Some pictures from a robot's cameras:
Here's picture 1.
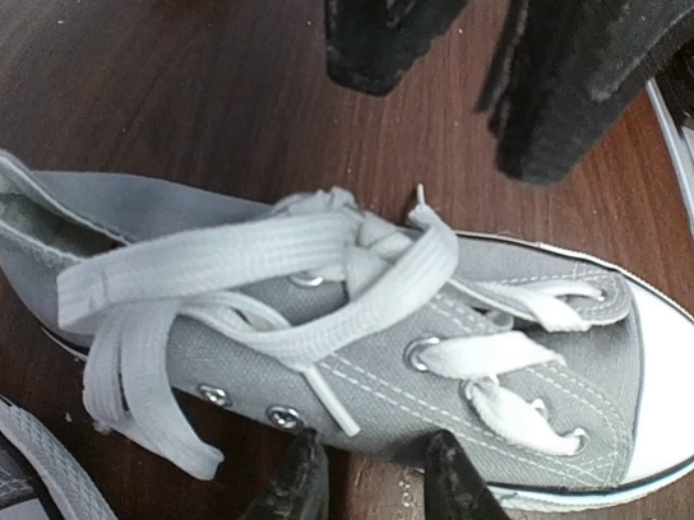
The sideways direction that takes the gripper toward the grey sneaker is left.
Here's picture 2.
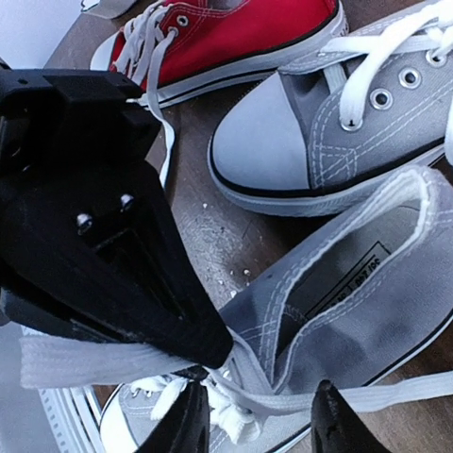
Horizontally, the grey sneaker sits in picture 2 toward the right.
